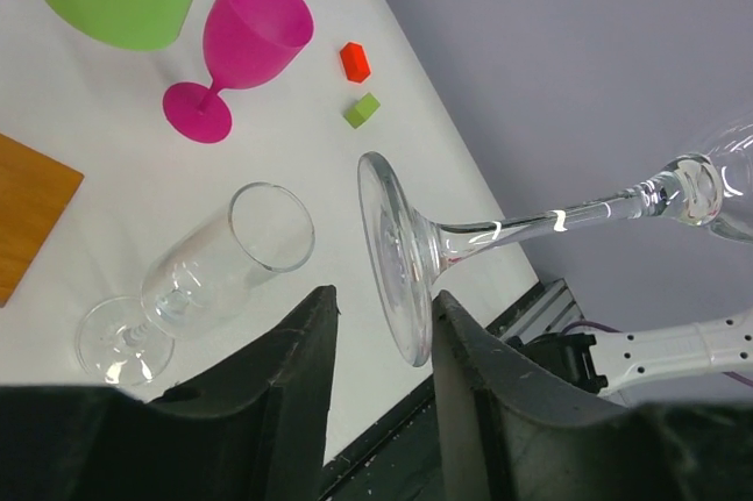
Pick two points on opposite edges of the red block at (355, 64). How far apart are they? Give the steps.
Actual span ≈ 5.9 cm
Edge pixels: (348, 43), (361, 81)
Span in the image = √((361 − 348)² + (81 − 43)²) = 40 px
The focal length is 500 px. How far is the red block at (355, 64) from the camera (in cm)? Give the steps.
Depth = focal length × actual span ÷ span in the image = 500 × 5.9 ÷ 40 = 73.8 cm
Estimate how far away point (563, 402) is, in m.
0.07
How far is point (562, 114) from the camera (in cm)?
81.5
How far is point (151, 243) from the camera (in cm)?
44.9
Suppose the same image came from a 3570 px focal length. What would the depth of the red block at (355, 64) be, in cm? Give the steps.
Depth = focal length × actual span ÷ span in the image = 3570 × 5.9 ÷ 40 = 526.6 cm
